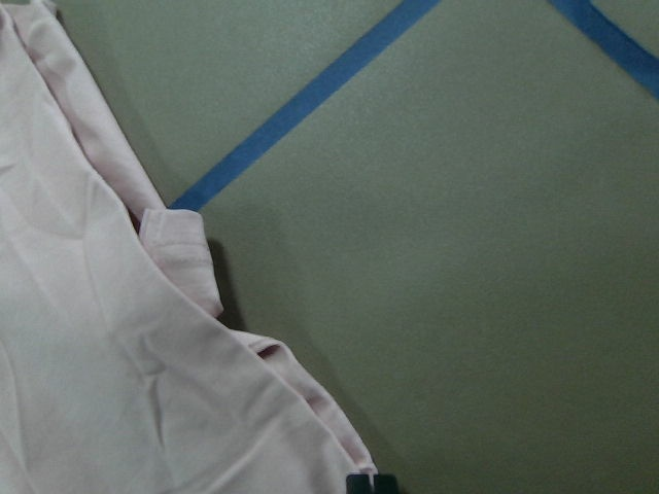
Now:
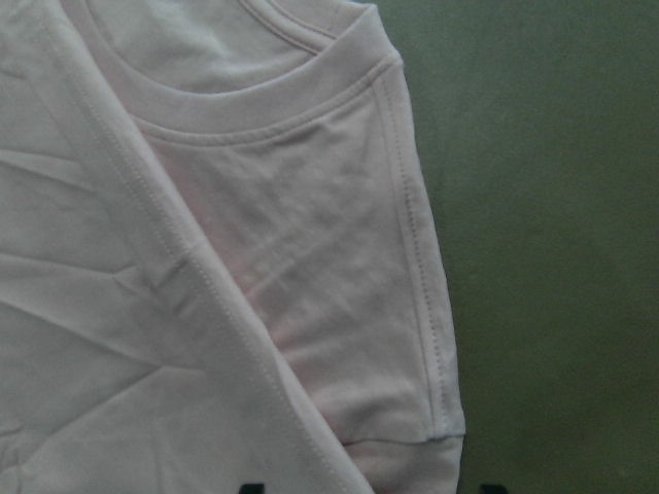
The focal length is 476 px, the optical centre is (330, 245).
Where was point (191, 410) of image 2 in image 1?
out of view
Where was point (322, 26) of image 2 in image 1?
out of view
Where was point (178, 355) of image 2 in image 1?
out of view
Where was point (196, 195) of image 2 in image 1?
out of view
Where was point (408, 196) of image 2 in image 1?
out of view
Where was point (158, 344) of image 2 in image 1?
out of view
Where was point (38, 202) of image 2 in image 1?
out of view
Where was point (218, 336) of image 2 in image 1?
out of view
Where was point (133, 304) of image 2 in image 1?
out of view
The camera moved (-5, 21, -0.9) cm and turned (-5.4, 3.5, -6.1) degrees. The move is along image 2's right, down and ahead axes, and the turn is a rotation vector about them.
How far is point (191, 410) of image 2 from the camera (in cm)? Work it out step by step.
Match in image 1: out of view, so can't triangulate
Depth: about 17.8 cm
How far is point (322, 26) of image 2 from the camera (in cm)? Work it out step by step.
Match in image 1: out of view, so can't triangulate
Depth: about 18.0 cm
